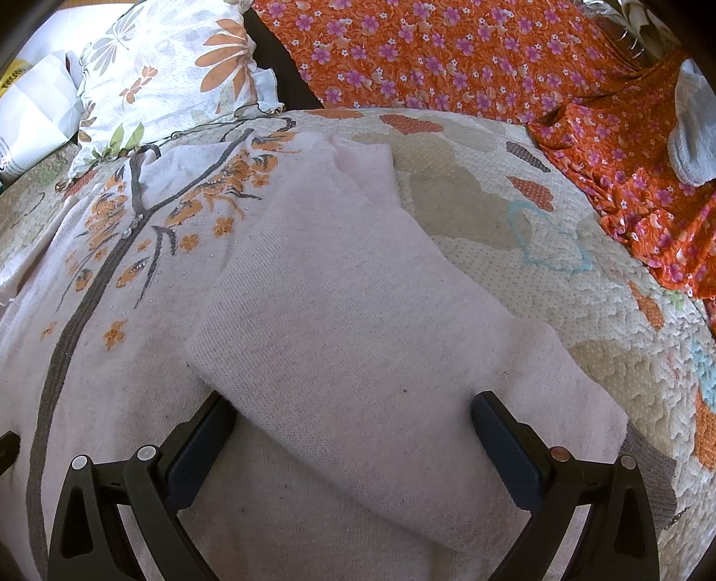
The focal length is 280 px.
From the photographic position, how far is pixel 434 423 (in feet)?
0.316

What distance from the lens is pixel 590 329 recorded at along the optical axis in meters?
0.140

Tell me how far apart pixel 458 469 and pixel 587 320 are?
0.141 metres

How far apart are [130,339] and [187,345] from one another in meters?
0.049

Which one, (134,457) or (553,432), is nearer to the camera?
(134,457)

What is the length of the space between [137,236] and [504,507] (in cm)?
27.0

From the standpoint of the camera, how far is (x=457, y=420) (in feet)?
0.324

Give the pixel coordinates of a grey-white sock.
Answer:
(696, 132)

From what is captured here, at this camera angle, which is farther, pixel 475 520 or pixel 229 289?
pixel 229 289

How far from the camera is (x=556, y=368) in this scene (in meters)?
0.115

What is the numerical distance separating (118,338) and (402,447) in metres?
0.145

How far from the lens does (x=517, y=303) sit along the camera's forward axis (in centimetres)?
15.2

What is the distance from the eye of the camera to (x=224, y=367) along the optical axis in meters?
0.092

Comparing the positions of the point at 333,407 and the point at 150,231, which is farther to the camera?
the point at 150,231

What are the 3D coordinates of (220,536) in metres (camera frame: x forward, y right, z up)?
(0.062, -0.049, -0.086)

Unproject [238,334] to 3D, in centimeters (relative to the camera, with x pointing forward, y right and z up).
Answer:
(10.0, -4.5, -1.6)

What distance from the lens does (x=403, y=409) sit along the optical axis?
0.320ft

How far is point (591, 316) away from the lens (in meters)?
0.147
